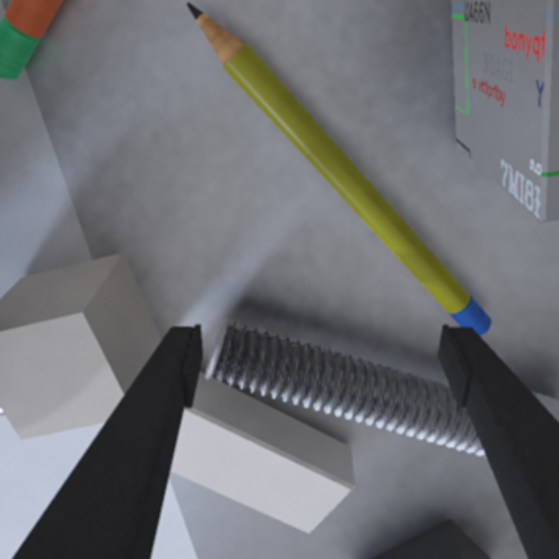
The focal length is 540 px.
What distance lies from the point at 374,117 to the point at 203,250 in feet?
0.215

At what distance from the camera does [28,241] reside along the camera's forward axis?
0.556 ft

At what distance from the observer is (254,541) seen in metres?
0.232

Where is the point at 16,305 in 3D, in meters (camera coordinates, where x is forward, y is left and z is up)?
(0.154, 0.075, -0.007)

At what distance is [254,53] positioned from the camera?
13.5 centimetres

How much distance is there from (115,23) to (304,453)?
14.5 cm

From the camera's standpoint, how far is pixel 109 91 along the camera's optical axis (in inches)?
5.75

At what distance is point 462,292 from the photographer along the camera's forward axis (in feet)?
0.539

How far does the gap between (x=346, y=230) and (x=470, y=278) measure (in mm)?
43

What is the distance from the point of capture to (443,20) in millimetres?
135

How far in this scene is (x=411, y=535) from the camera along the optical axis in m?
0.228

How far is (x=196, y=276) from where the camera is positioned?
17.3 centimetres

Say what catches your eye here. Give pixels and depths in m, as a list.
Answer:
- bolt (364, 389): 0.165 m
- block (261, 457): 0.181 m
- pen (341, 172): 0.146 m

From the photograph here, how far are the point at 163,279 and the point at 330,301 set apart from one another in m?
0.055

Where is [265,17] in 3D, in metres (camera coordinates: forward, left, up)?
(0.136, 0.004, 0.068)
